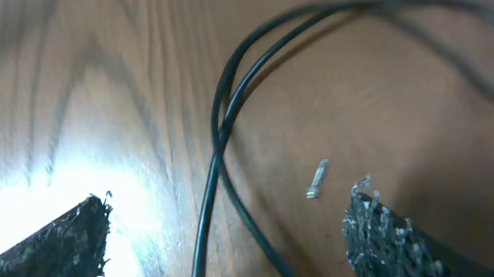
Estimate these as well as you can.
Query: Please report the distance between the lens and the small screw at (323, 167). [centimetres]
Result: 18.3
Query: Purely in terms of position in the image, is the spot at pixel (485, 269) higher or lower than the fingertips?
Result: lower
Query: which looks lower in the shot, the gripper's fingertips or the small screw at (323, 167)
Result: the gripper's fingertips
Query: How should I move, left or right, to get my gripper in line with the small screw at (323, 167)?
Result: right
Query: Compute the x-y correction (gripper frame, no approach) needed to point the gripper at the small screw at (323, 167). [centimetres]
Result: right: 6.0, down: 3.4
